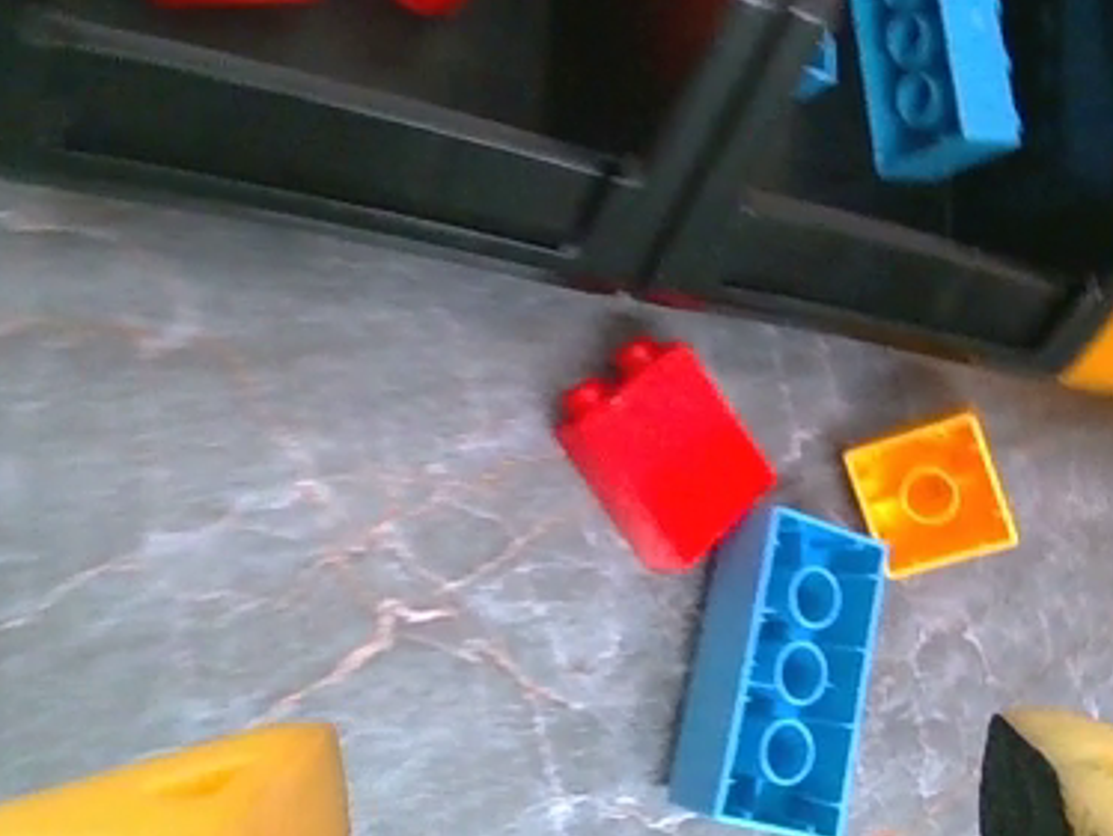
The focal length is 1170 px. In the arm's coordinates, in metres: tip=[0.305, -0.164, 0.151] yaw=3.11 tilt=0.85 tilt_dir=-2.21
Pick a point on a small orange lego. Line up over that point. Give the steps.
Small orange lego: at (929, 492)
Going straight down, the gripper lands at: (245, 687)
Gap right in the image ≈ 0.149 m
Gap up in the image ≈ 0.039 m
Image right, in the arm's axes = (cos(yaw), sin(yaw)) = (cos(3.11), sin(3.11)) = (-1.000, 0.032)
Image up, in the arm's axes = (-sin(yaw), cos(yaw)) = (-0.032, -1.000)
Move = gap right * image right + gap up * image up = 0.149 * (-1.000, 0.032) + 0.039 * (-0.032, -1.000) = (-0.150, -0.034) m
New position = tip + move = (0.305, -0.164) + (-0.150, -0.034) = (0.155, -0.198) m
Distance to move = sqrt((-0.150)^2 + (-0.034)^2) = 0.154 m
Lined up before the move (within 0.02 m)? 0.154 >= 0.02, so no
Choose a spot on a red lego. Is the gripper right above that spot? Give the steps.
Red lego: at (665, 453)
Going straight down, the gripper lands at: (245, 687)
Gap right in the image ≈ 0.079 m
Gap up in the image ≈ 0.045 m
Image right, in the arm's axes = (cos(yaw), sin(yaw)) = (cos(3.11), sin(3.11)) = (-1.000, 0.032)
Image up, in the arm's axes = (-sin(yaw), cos(yaw)) = (-0.032, -1.000)
Move = gap right * image right + gap up * image up = 0.079 * (-1.000, 0.032) + 0.045 * (-0.032, -1.000) = (-0.080, -0.042) m
New position = tip + move = (0.305, -0.164) + (-0.080, -0.042) = (0.225, -0.206) m
Distance to move = sqrt((-0.080)^2 + (-0.042)^2) = 0.090 m
Lined up (within 0.02 m)? 0.090 >= 0.02, so no
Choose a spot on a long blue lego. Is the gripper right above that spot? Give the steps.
Long blue lego: at (787, 667)
Going straight down, the gripper lands at: (245, 687)
Gap right in the image ≈ 0.109 m
Gap up in the image ≈ -0.001 m
Image right, in the arm's axes = (cos(yaw), sin(yaw)) = (cos(3.11), sin(3.11)) = (-1.000, 0.032)
Image up, in the arm's axes = (-sin(yaw), cos(yaw)) = (-0.032, -1.000)
Move = gap right * image right + gap up * image up = 0.109 * (-1.000, 0.032) + (-0.001) * (-0.032, -1.000) = (-0.109, 0.004) m
New position = tip + move = (0.305, -0.164) + (-0.109, 0.004) = (0.196, -0.160) m
Distance to move = sqrt((-0.109)^2 + 0.004^2) = 0.109 m
Lined up (within 0.02 m)? 0.109 >= 0.02, so no
